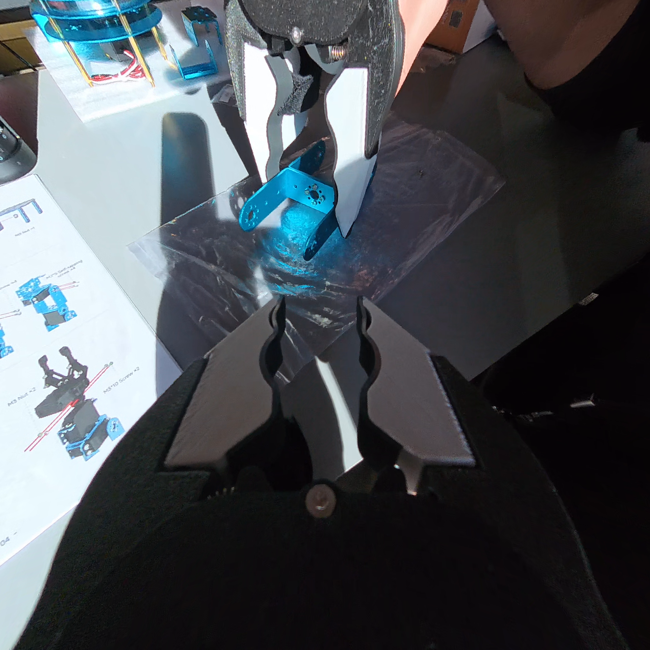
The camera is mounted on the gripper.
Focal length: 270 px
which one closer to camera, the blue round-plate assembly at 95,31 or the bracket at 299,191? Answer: I'd say the bracket.
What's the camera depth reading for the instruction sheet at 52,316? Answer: Maybe 18.9 cm.
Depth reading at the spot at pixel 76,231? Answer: 22.5 cm from the camera.
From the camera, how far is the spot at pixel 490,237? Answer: Around 23.2 cm.
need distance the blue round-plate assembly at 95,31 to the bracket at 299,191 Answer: That's roughly 28.5 cm.
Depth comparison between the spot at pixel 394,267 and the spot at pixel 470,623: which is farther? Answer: That's the spot at pixel 394,267.
